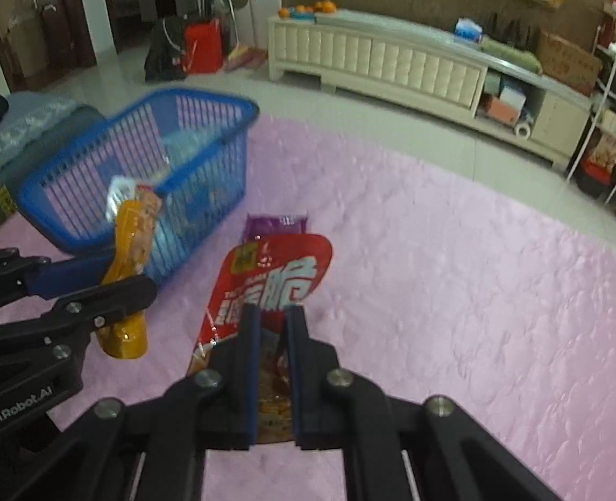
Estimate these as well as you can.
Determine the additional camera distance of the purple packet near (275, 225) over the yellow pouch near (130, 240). By about 24.7cm.
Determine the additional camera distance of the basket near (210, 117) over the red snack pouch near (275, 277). By about 22.4cm.
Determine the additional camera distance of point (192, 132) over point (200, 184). By about 5.4cm.
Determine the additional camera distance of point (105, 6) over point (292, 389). By about 167.4cm.
